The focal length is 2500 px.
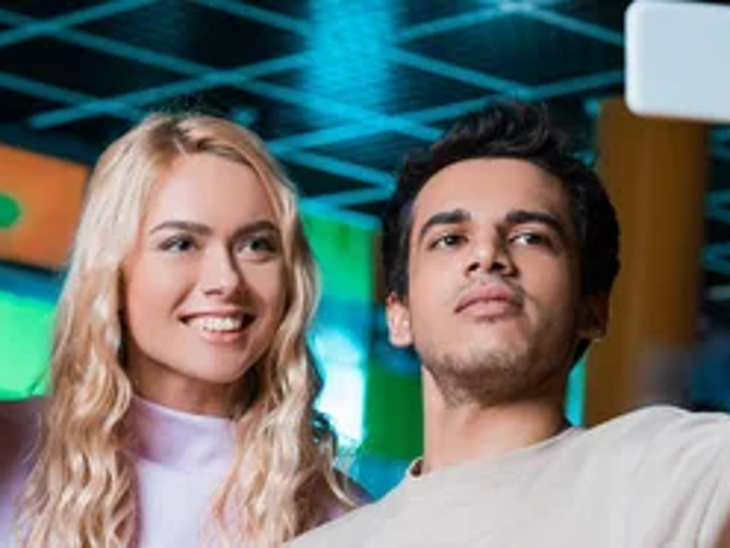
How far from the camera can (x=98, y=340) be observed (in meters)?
2.83

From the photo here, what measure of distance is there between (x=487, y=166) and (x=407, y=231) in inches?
4.3

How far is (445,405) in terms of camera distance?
2.31 m

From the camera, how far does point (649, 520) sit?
1.89 meters

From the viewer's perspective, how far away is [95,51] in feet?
21.7

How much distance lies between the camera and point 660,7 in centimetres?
143

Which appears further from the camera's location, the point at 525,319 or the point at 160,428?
the point at 160,428

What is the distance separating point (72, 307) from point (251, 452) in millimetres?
266

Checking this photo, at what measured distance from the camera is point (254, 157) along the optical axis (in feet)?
9.34

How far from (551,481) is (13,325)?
5427mm

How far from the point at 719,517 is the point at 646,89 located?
0.49 meters

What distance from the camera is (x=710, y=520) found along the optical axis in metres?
1.82

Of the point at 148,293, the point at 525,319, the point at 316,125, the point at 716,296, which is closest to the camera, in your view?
the point at 525,319

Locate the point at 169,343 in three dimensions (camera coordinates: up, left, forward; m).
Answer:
(-0.08, 0.22, 2.78)

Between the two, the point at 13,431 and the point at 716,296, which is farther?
the point at 716,296

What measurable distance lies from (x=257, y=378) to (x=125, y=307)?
173 millimetres

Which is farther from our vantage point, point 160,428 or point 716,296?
point 716,296

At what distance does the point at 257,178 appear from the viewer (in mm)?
2832

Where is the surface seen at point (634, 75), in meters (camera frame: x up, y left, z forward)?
(0.11, -0.15, 1.43)

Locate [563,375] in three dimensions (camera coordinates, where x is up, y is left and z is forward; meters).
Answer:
(-0.09, -0.18, 2.30)

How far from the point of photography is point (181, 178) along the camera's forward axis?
9.24ft

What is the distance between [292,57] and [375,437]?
205 cm

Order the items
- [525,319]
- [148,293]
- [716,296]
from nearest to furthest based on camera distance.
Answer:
[525,319] → [148,293] → [716,296]
